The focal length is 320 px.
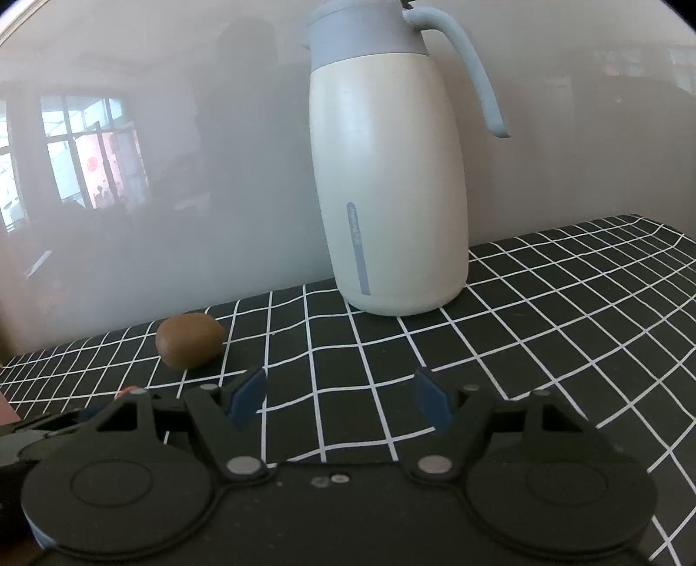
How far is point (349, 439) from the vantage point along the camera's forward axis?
0.574ft

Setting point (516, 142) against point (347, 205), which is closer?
point (347, 205)

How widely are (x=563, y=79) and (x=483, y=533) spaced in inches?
19.84

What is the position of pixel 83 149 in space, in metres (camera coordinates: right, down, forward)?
(-0.317, -0.181, 0.273)

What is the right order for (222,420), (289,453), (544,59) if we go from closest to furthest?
(222,420) → (289,453) → (544,59)

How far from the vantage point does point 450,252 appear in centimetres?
25.1

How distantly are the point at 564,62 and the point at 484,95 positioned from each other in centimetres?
30.3

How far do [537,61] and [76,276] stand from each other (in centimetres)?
68.5

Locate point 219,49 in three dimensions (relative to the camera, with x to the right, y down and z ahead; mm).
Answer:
(-130, -265, 255)

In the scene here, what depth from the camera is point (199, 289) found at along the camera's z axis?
371 mm

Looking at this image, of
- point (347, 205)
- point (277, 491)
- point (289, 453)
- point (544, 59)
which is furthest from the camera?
point (544, 59)

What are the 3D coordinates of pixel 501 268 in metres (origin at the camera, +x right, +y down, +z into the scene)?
(0.168, -0.030, 0.312)

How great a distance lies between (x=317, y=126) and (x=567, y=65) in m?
0.383

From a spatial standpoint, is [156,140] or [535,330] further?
[156,140]

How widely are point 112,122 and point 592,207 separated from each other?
2.188 ft

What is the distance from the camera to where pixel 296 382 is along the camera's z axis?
0.226 m

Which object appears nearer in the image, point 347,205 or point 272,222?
point 347,205

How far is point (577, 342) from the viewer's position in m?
0.198

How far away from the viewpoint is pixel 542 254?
32.1 cm

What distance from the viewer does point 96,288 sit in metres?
0.353

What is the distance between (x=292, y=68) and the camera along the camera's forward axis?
277mm

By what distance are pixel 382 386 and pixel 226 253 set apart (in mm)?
244

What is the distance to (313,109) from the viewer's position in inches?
9.00
